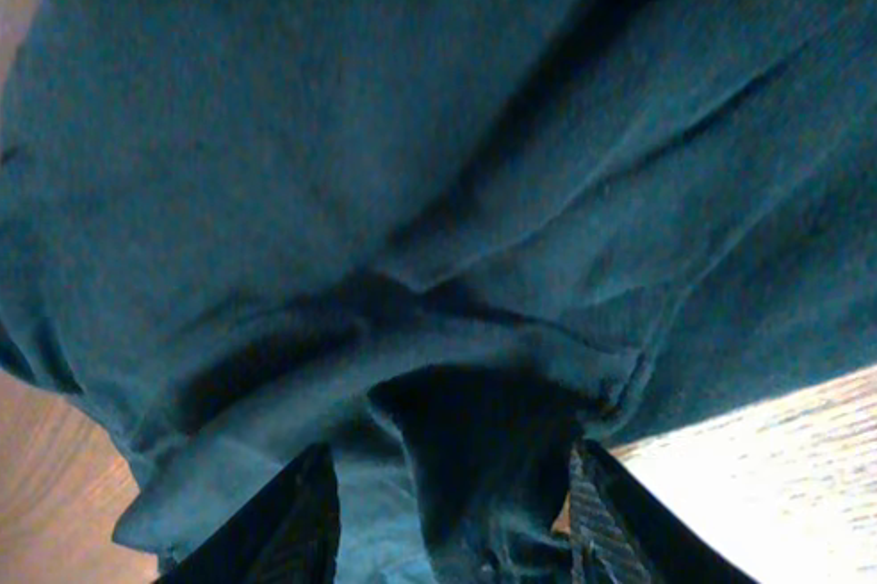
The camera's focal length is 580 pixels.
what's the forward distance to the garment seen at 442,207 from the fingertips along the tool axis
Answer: 28 mm
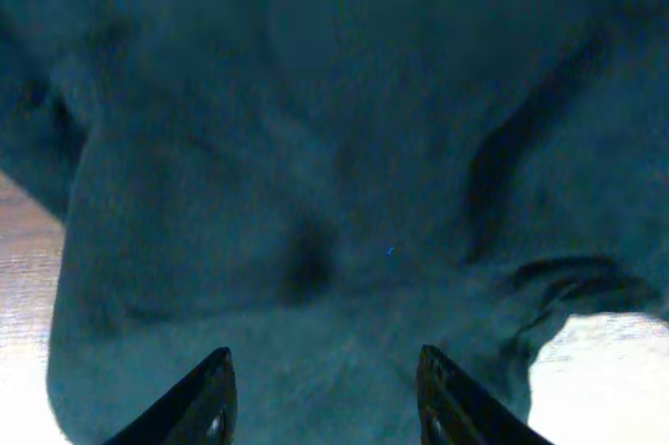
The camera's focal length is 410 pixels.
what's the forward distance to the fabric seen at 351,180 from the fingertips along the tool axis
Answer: 46 mm
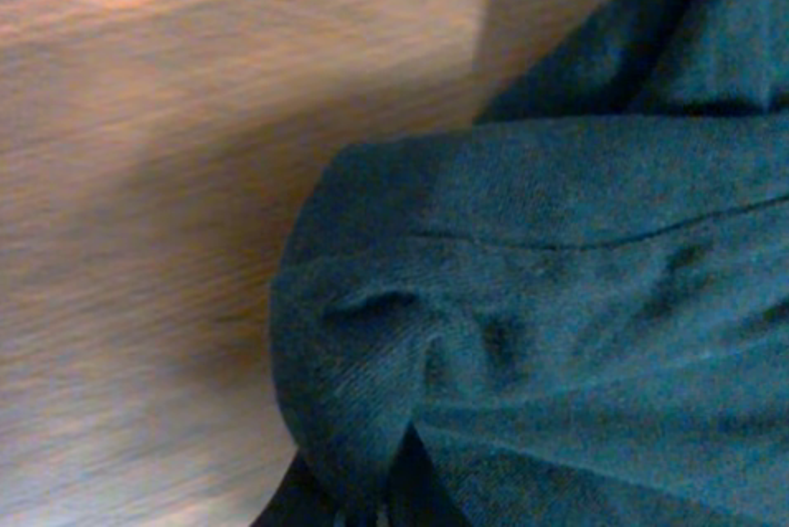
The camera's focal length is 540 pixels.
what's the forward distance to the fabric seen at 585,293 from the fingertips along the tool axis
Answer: 25 mm
